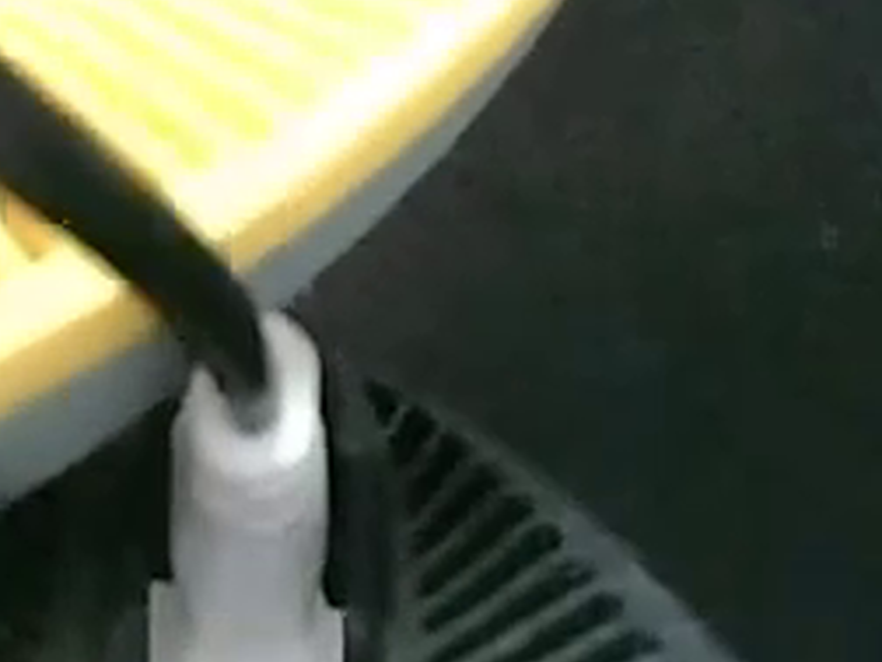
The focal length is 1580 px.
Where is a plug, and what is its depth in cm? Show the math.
Pixel: (243, 593)
Edges: (169, 521), (327, 521)
Apparent size = 327 - 169 = 158 px
Physical size ~ 1.1 cm
Distance = focal length * physical size / apparent size = 1580 * 1.1 / 158 = 11.0 cm
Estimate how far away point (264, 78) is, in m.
0.087
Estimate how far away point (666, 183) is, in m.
0.242
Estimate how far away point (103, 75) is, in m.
0.086
